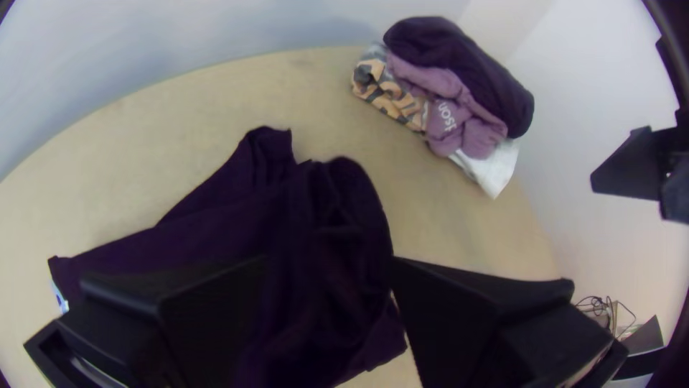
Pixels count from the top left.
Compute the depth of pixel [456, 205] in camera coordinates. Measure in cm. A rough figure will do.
32
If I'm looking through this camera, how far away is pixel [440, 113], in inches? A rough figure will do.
12
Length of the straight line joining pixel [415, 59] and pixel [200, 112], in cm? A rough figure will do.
28
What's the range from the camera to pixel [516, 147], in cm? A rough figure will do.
30
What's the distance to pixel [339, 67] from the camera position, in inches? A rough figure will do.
15
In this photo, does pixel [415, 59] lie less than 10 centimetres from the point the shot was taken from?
No.
